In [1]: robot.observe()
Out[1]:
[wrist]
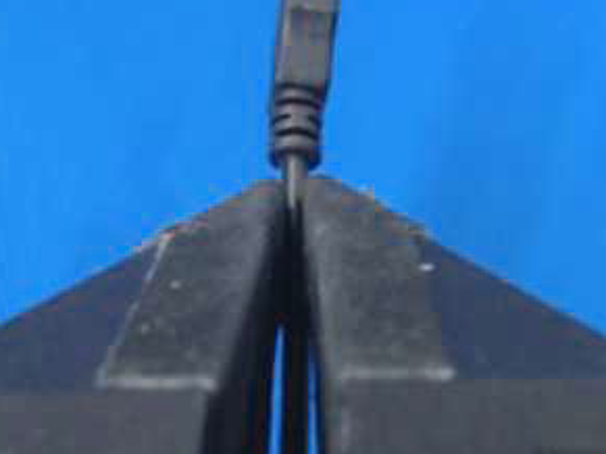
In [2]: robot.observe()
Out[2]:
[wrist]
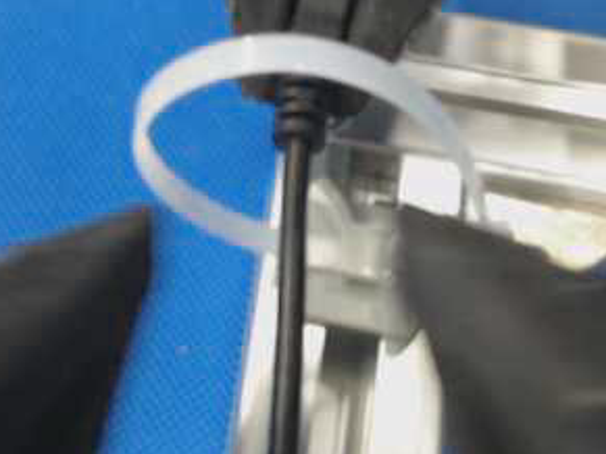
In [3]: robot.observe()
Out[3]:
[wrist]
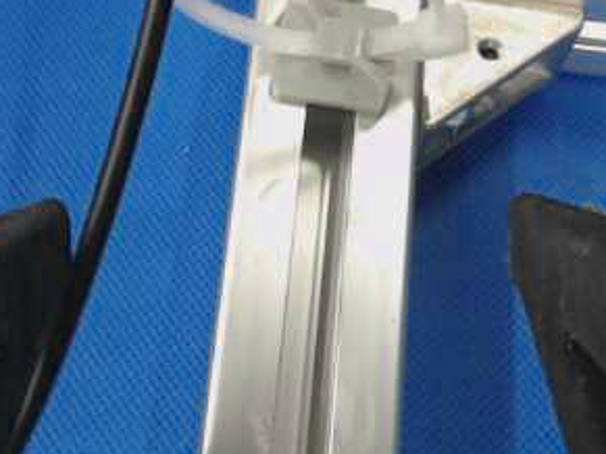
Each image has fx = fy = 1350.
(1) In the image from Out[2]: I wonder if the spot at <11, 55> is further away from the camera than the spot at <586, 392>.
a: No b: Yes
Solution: b
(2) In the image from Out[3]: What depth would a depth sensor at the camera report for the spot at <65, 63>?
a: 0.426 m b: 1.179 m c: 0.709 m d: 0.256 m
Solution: d
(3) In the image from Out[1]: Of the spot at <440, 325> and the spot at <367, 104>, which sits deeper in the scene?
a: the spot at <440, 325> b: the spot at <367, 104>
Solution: b
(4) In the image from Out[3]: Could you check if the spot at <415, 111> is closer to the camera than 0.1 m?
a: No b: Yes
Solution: a
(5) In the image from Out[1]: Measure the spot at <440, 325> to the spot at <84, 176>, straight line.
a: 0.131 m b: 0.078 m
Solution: a
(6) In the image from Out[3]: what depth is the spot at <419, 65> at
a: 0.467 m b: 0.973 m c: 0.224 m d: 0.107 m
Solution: c
